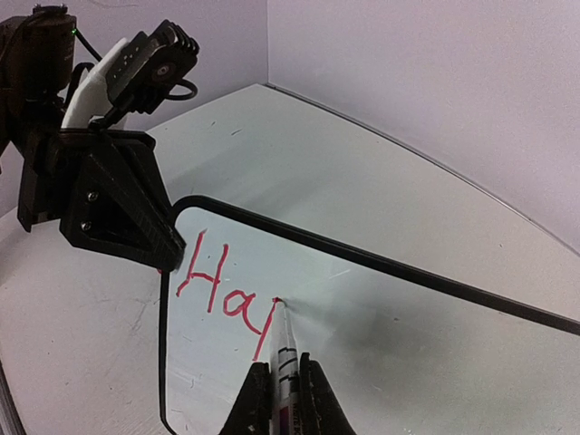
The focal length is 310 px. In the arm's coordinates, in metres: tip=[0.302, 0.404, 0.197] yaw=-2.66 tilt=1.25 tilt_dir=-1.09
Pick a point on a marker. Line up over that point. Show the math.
Marker: at (286, 423)
Spot straight below the gripper: (284, 434)
Gap right in the picture ~ -0.002 m
Gap up in the picture ~ -0.019 m (as if seen from straight overhead; perspective puts the point's pixel above the landing spot)
Picture right, in the arm's axes = (cos(yaw), sin(yaw)) = (cos(-2.66), sin(-2.66)) = (-0.886, -0.463)
Picture up, in the arm's axes = (-sin(yaw), cos(yaw)) = (0.463, -0.886)
Move = gap right * picture right + gap up * picture up = -0.002 * (-0.886, -0.463) + (-0.019) * (0.463, -0.886) = (-0.007, 0.018) m
Goal = tip + move = (0.302, 0.404) + (-0.007, 0.018) = (0.295, 0.422) m
Length of the move = sqrt((-0.007)**2 + 0.018**2) = 0.019 m
Lined up to begin with (within 0.02 m)? 0.019 < 0.02, so yes
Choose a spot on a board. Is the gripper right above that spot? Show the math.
Board: at (418, 360)
Spot straight below the gripper: (284, 434)
Gap right in the picture ~ 0.060 m
Gap up in the picture ~ 0.013 m
Picture right, in the arm's axes = (cos(yaw), sin(yaw)) = (cos(-2.66), sin(-2.66)) = (-0.886, -0.463)
Picture up, in the arm's axes = (-sin(yaw), cos(yaw)) = (0.463, -0.886)
Move = gap right * picture right + gap up * picture up = 0.060 * (-0.886, -0.463) + 0.013 * (0.463, -0.886) = (-0.047, -0.039) m
Goal = tip + move = (0.302, 0.404) + (-0.047, -0.039) = (0.255, 0.365) m
Length of the move = sqrt((-0.047)**2 + (-0.039)**2) = 0.061 m
Lined up (within 0.02 m)? 0.061 >= 0.02, so no
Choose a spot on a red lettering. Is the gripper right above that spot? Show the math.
Red lettering: at (214, 280)
Spot straight below the gripper: (284, 434)
Gap right in the picture ~ -0.038 m
Gap up in the picture ~ 0.059 m
Picture right, in the arm's axes = (cos(yaw), sin(yaw)) = (cos(-2.66), sin(-2.66)) = (-0.886, -0.463)
Picture up, in the arm's axes = (-sin(yaw), cos(yaw)) = (0.463, -0.886)
Move = gap right * picture right + gap up * picture up = -0.038 * (-0.886, -0.463) + 0.059 * (0.463, -0.886) = (0.061, -0.035) m
Goal = tip + move = (0.302, 0.404) + (0.061, -0.035) = (0.363, 0.369) m
Length of the move = sqrt(0.061**2 + (-0.035)**2) = 0.070 m
Lined up (within 0.02 m)? 0.070 >= 0.02, so no
